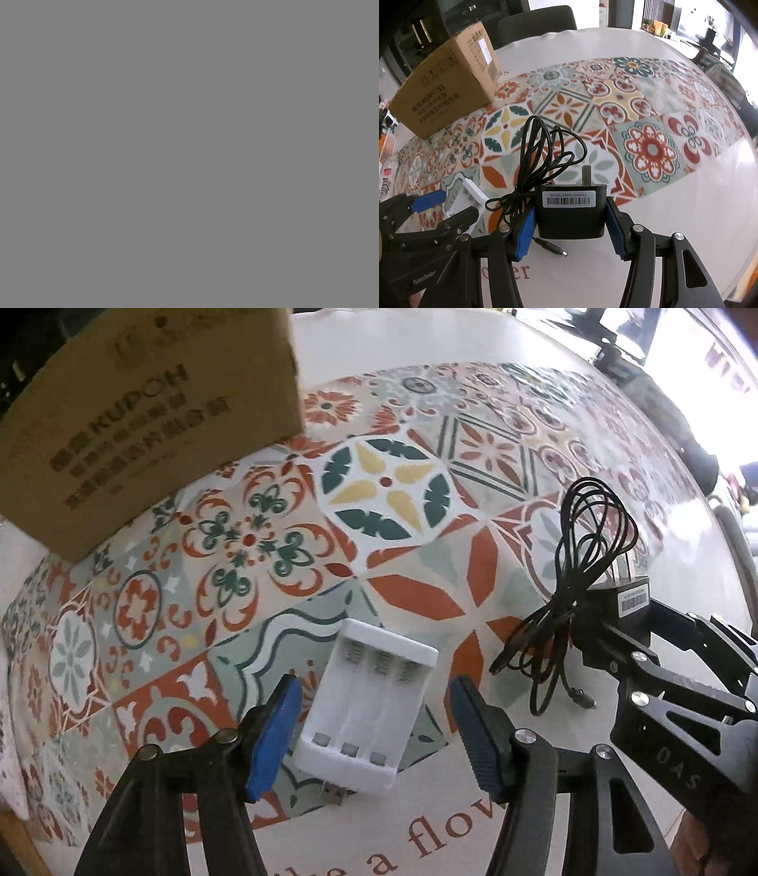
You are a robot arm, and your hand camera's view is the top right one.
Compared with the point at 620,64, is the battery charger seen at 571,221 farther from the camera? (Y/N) N
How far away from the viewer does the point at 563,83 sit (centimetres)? 22.9 cm
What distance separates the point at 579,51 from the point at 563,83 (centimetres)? 15.2 cm
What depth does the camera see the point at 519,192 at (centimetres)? 11.5 cm
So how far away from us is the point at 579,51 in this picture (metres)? 0.284 m
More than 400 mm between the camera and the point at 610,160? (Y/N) N
